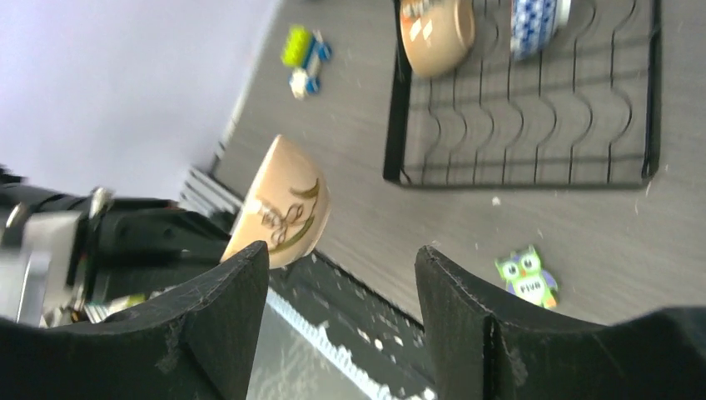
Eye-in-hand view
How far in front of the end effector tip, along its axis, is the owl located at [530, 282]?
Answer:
11.1 centimeters from the fingertips.
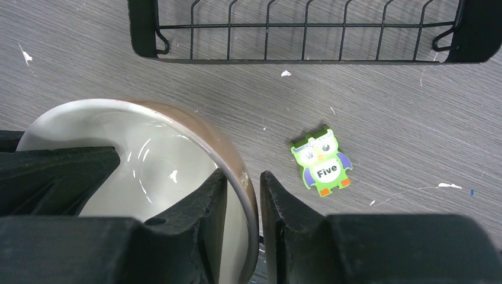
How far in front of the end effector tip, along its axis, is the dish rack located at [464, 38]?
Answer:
13.2 centimeters from the fingertips.
